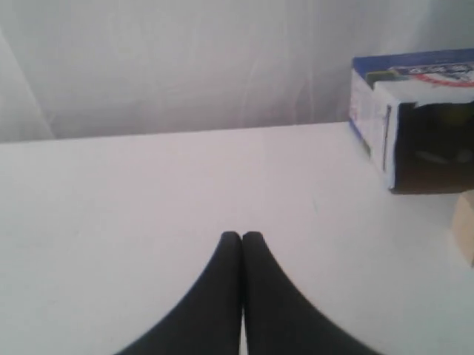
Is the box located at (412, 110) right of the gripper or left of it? right
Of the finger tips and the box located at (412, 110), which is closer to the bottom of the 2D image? the finger tips
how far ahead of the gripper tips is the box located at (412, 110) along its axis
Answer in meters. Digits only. 0.355
